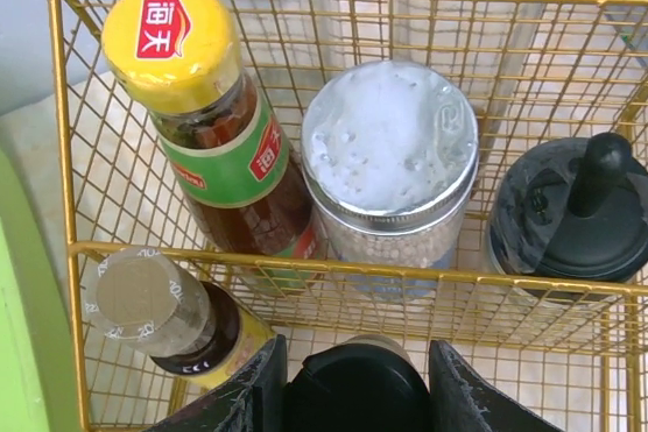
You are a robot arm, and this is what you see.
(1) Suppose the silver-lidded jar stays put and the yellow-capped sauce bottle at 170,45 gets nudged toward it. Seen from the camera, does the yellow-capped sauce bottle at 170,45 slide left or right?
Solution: right
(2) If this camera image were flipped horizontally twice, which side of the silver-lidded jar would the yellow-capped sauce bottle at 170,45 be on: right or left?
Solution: left
